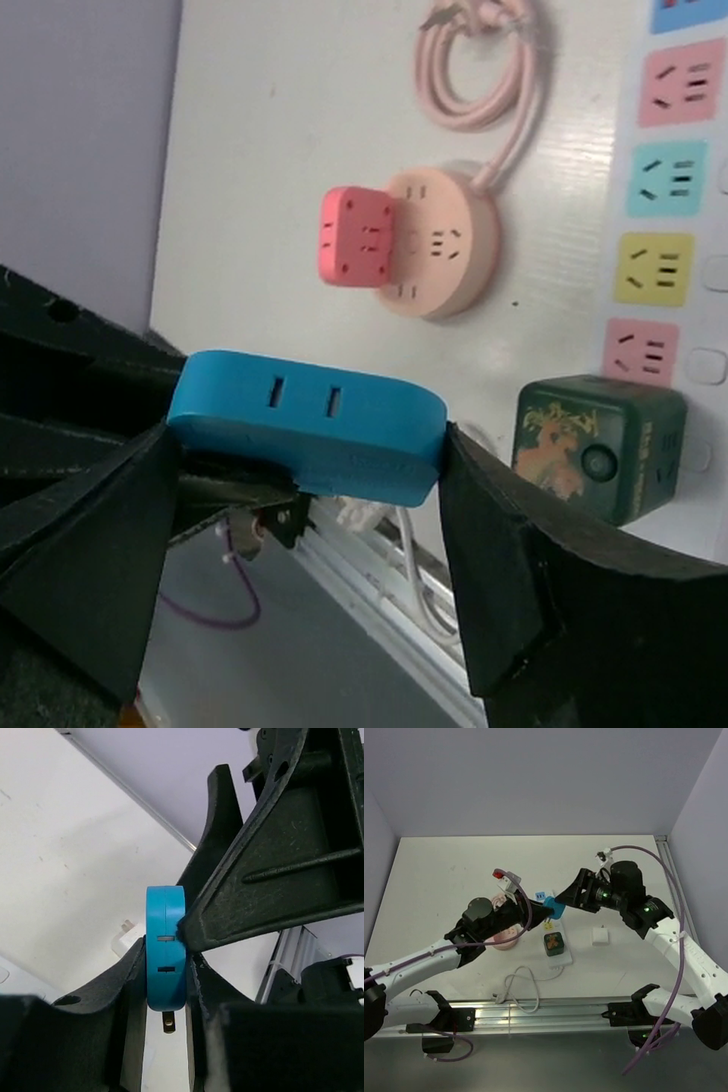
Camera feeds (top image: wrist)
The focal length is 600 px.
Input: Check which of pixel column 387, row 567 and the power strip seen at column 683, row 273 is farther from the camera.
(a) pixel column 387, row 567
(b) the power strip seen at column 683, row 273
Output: a
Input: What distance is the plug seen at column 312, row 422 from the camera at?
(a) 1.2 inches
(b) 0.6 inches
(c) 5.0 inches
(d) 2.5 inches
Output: c
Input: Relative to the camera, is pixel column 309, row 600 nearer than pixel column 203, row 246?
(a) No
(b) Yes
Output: b
